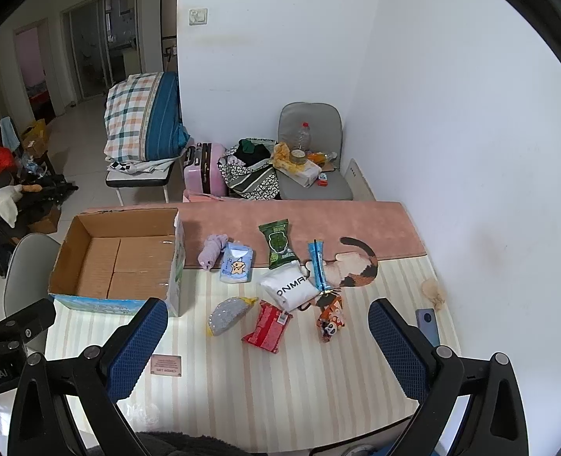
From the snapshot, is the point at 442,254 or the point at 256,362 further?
the point at 442,254

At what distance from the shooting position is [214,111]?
1.136m

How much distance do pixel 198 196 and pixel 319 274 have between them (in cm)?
84.1

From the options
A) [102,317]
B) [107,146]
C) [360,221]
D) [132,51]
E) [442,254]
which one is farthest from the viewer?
[132,51]

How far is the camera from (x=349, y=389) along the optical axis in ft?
1.652

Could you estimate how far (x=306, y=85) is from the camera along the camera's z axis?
1050 millimetres

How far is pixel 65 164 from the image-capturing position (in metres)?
1.730

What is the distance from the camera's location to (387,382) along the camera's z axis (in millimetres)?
518

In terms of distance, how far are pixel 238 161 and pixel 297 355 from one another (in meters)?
1.037

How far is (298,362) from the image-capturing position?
1.747 feet

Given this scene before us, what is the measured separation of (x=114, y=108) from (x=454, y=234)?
66.73 inches

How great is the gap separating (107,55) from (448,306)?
4.689m

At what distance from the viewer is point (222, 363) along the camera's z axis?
20.44 inches

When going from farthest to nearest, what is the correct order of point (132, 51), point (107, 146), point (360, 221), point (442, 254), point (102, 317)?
point (132, 51), point (107, 146), point (360, 221), point (442, 254), point (102, 317)

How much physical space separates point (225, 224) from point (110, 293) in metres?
0.412

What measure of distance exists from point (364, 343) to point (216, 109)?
1.221 m

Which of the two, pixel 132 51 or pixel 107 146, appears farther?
pixel 132 51

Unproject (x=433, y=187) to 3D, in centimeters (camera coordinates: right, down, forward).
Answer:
(49.6, -12.7, 66.1)

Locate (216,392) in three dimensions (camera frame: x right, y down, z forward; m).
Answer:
(-0.150, 0.401, 0.475)

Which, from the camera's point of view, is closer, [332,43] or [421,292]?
[421,292]

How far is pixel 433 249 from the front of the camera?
2.214 ft

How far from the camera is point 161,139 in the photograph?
44.30 inches

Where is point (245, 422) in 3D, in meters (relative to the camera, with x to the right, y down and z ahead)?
(-0.077, 0.470, 0.440)
